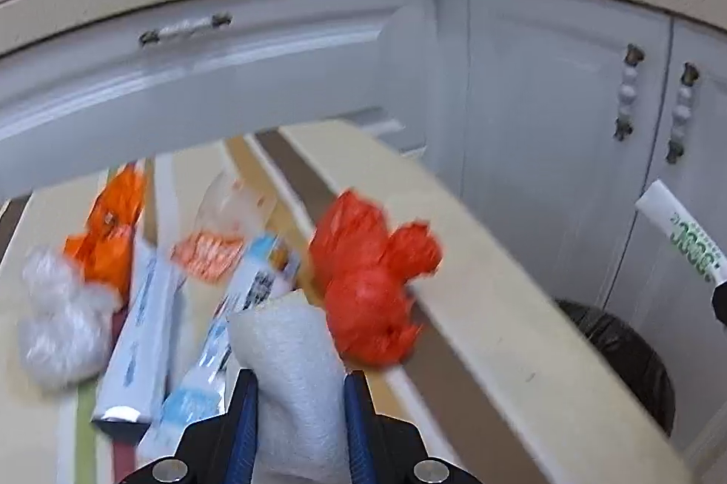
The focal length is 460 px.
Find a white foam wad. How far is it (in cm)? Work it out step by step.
Position in the image: (294, 364)
Edges: (274, 297), (316, 483)
Apparent span = sqrt((316 - 274)**2 + (483 - 297)**2) = 191 px
Actual span ~ 5.2 cm
Distance = focal length * actual span / apparent span = 460 * 5.2 / 191 = 12.5 cm
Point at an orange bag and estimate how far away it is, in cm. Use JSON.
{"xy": [368, 283], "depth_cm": 19.9}
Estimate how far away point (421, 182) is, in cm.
35.0
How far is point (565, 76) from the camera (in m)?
0.489
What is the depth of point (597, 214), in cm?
52.9
